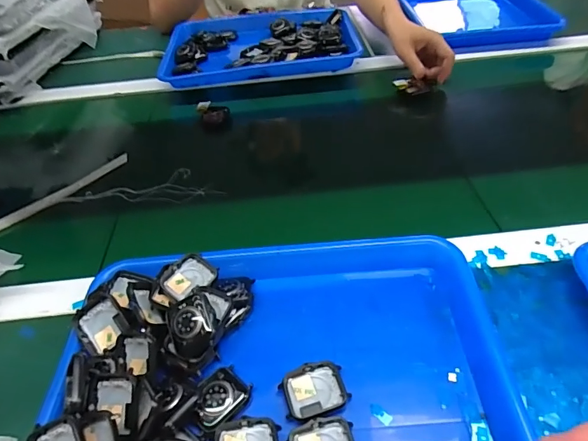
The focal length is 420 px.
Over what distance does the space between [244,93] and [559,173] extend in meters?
0.47

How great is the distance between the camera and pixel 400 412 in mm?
304

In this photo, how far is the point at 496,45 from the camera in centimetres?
77.9

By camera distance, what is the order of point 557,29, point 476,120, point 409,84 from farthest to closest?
point 476,120, point 557,29, point 409,84

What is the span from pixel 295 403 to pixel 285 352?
0.152 ft

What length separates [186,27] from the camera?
2.581ft

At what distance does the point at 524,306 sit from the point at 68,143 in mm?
788

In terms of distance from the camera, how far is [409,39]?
24.52 inches

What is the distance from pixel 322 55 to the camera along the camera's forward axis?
68.5 cm

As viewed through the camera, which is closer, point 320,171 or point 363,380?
point 363,380

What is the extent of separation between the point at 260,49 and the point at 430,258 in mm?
512

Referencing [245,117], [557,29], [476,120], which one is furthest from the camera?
[476,120]

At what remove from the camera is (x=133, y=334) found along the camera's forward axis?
33.0 centimetres

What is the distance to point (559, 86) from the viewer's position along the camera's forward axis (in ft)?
3.66

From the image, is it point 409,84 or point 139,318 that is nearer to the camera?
point 139,318

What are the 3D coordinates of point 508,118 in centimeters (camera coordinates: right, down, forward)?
(67.6, -32.2, 130.2)

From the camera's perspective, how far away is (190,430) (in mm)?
301

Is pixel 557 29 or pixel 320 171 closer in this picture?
pixel 557 29

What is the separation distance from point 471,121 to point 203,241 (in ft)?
3.48

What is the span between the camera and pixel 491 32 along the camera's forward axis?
77.0 cm

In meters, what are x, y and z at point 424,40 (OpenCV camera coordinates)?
(0.196, -0.269, 0.623)

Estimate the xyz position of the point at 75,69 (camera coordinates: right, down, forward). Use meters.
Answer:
(-0.410, -0.284, 0.802)

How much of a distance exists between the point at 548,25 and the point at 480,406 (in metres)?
0.69
